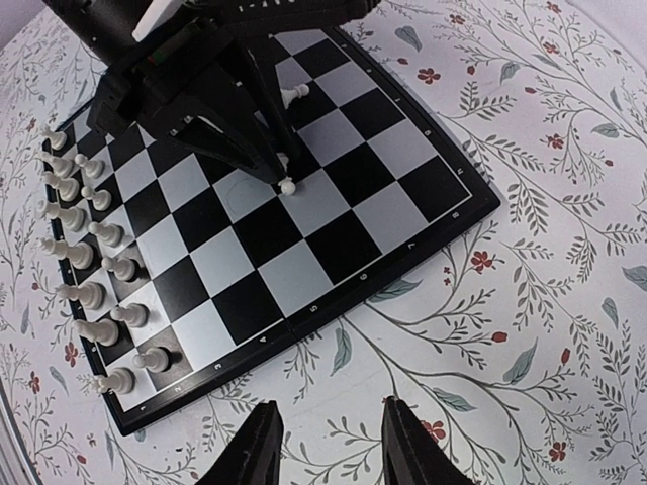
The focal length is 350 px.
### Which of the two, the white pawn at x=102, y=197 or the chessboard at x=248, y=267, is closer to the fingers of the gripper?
the chessboard

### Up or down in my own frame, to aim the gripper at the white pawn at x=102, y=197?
up

